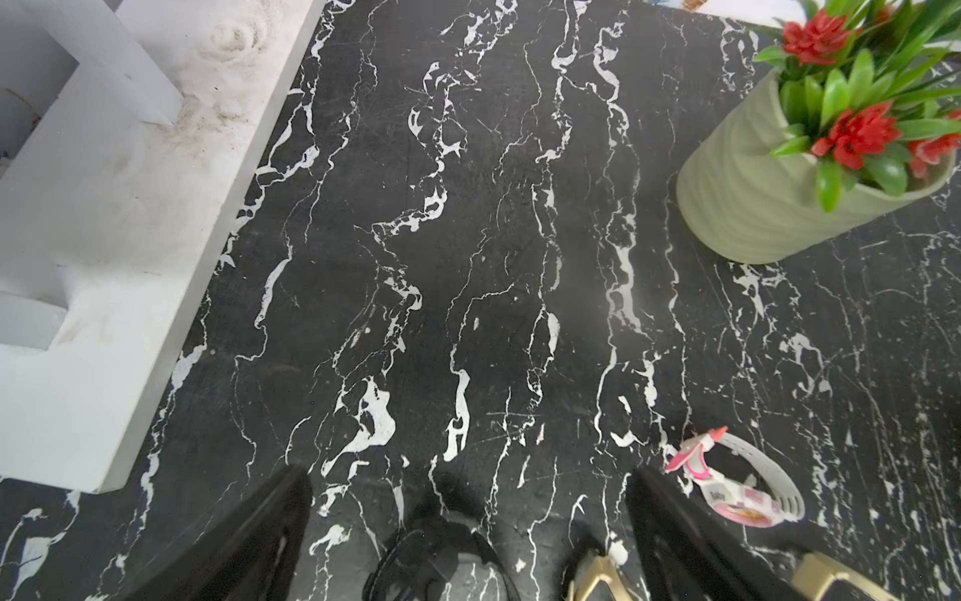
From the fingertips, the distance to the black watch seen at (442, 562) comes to 8.8 cm.
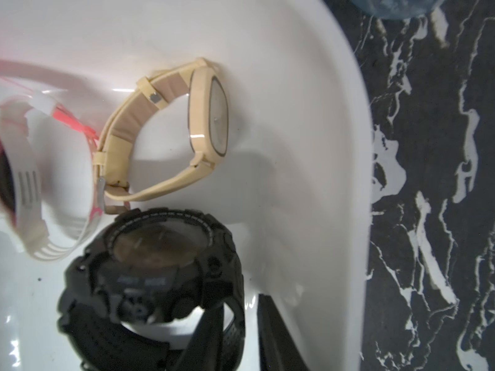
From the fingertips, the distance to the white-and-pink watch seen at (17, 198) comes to 11.3 cm.
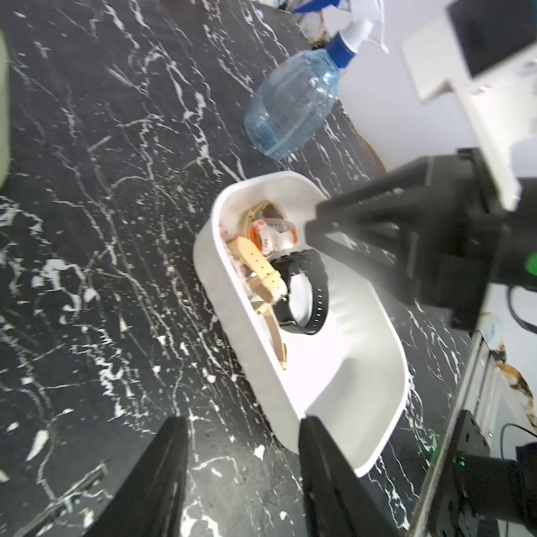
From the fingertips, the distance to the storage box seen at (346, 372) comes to 27.7 cm.
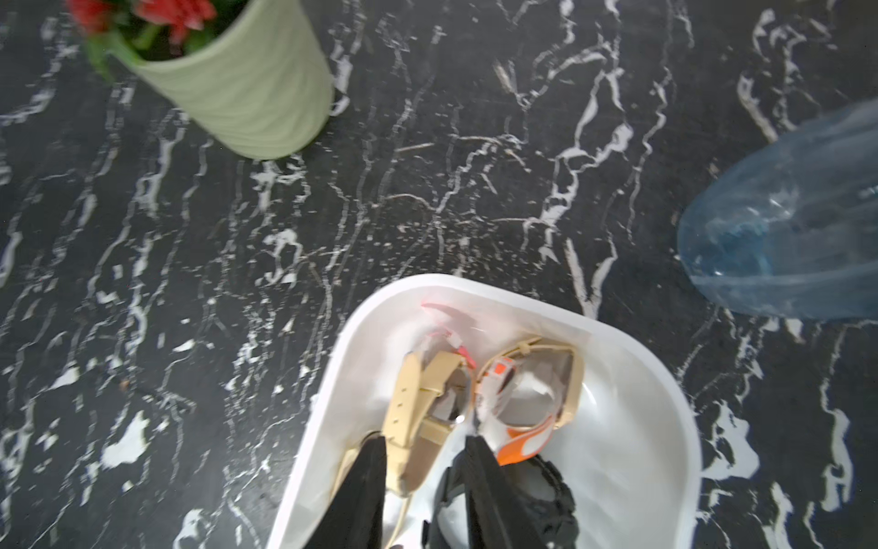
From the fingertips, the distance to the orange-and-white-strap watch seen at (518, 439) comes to 8.3 cm.
